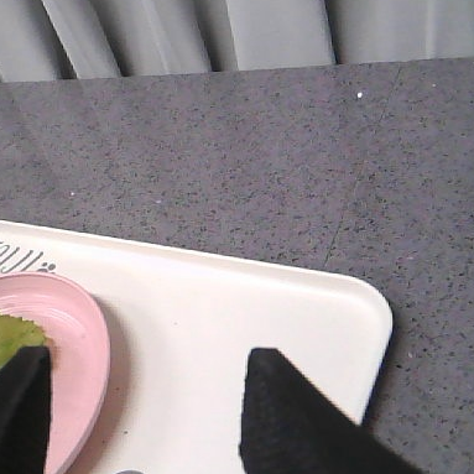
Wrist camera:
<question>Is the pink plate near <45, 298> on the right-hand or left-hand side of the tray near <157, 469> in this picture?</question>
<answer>Left</answer>
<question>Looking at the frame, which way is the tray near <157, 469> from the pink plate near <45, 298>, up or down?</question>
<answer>Down</answer>
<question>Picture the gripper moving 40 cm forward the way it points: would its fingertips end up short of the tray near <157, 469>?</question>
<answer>No</answer>
